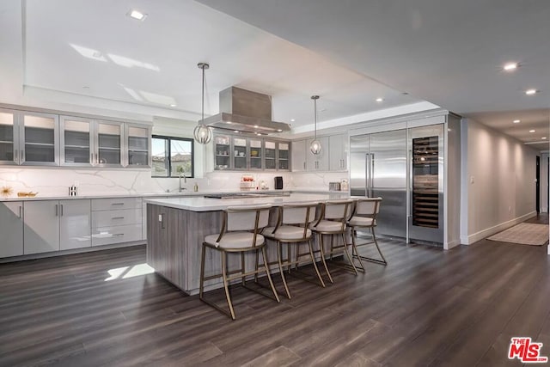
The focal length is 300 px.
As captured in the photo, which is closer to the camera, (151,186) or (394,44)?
(394,44)

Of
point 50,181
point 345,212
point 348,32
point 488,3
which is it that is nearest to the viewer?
point 488,3

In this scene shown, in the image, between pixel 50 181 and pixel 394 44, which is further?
pixel 50 181

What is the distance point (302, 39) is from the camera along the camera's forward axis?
244cm

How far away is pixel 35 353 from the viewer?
199 centimetres

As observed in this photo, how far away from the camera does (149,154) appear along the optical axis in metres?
5.81

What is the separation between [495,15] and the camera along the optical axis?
2078 millimetres

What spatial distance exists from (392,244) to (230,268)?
335 centimetres

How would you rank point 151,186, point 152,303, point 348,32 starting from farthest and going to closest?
point 151,186 > point 152,303 > point 348,32

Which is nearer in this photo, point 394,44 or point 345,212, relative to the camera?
point 394,44

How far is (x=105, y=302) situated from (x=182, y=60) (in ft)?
8.64

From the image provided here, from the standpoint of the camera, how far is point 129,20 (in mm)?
2541

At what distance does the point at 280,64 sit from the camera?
3457 millimetres

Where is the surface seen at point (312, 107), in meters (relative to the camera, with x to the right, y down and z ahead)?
(0.69, -1.41, 5.50)

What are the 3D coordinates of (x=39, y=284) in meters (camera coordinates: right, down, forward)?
(-2.62, 1.13, 3.31)

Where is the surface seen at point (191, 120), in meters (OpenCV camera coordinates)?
(-1.74, -1.31, 6.21)

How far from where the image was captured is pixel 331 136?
23.7ft

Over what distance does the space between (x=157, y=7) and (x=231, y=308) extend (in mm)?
2498

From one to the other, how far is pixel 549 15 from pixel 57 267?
5.67m

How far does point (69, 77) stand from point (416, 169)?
18.5ft

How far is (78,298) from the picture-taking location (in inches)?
115

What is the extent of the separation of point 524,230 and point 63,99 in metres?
9.44

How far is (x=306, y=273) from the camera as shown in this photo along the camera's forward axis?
3678 mm
